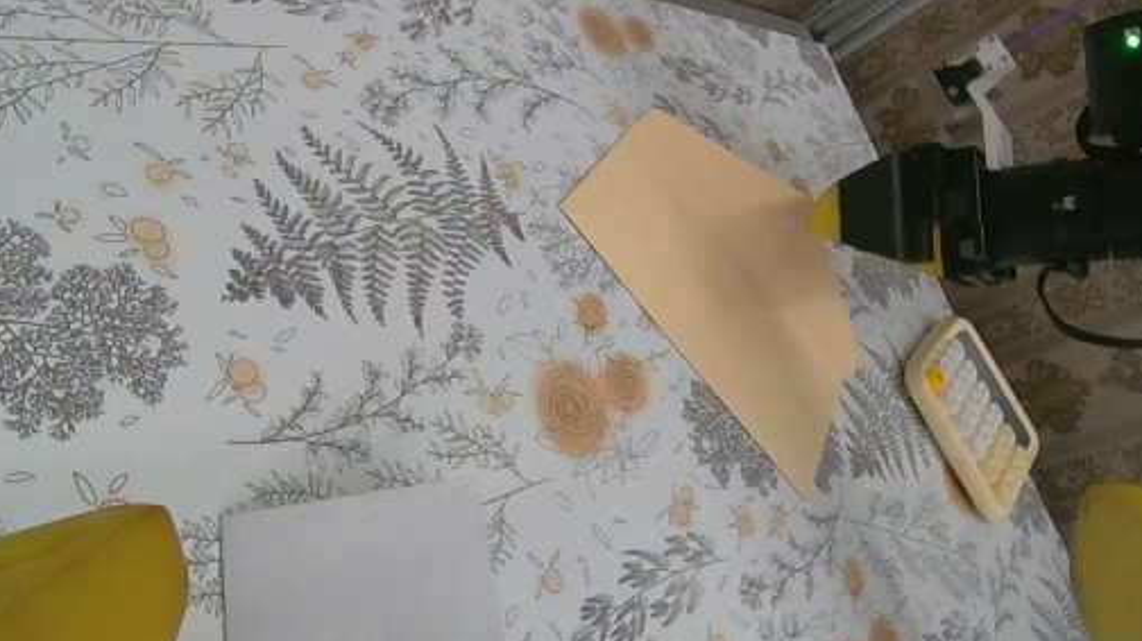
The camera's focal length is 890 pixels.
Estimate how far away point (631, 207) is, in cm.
51.1
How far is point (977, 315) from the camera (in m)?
0.812
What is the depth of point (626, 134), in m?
0.540
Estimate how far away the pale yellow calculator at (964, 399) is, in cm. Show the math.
Physical size ≈ 12.7 cm
Edge pixels: (927, 336), (1017, 490)
Apparent size = √((1017 - 927)² + (490 - 336)²) = 178 px
Depth = focal length × physical size / apparent size = 890 × 12.7 / 178 = 63.5 cm
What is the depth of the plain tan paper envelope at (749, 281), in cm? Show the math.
Physical size ≈ 21.7 cm
Edge pixels: (625, 135), (839, 387)
Apparent size = √((839 - 625)² + (387 - 135)²) = 331 px
Depth = focal length × physical size / apparent size = 890 × 21.7 / 331 = 58.3 cm
